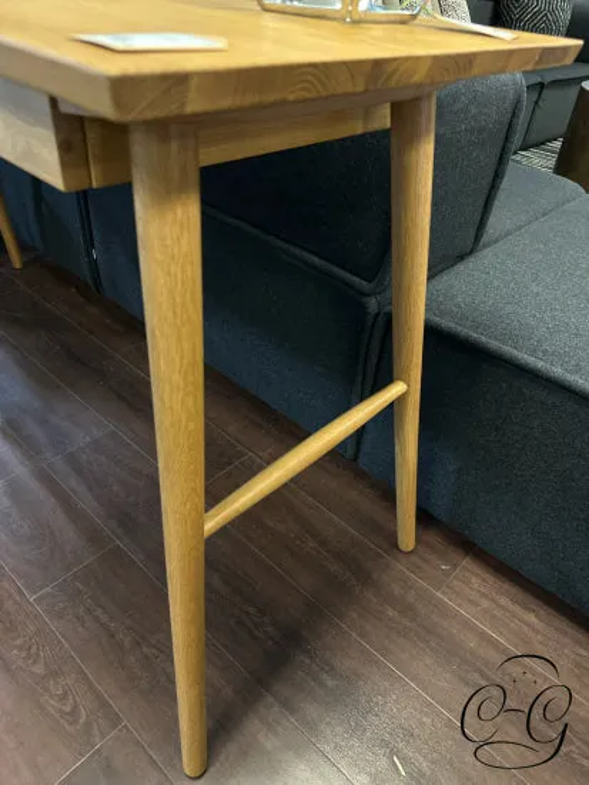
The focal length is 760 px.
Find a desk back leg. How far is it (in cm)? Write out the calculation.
Location: (408, 286)
Endpoints: (404, 547), (412, 102)
Apparent span = √((412 − 404)² + (547 − 102)²) = 445 px
Actual span ≈ 71.3 cm
Distance from the camera = focal length × actual span ÷ apparent span = 760 × 71.3 ÷ 445 = 121.8 cm
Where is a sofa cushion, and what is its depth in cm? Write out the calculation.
Location: (360, 186)
Endpoints: (220, 211), (511, 146)
Apparent span = √((511 − 220)² + (211 − 146)²) = 298 px
Actual span ≈ 54.2 cm
Distance from the camera = focal length × actual span ÷ apparent span = 760 × 54.2 ÷ 298 = 138.2 cm
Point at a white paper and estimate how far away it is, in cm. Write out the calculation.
Location: (154, 42)
Endpoints: (73, 37), (227, 44)
Apparent span = √((227 − 73)² + (44 − 37)²) = 154 px
Actual span ≈ 15.2 cm
Distance from the camera = focal length × actual span ÷ apparent span = 760 × 15.2 ÷ 154 = 75.0 cm
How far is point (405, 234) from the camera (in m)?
1.20
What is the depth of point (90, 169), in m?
0.86
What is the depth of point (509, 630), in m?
1.47
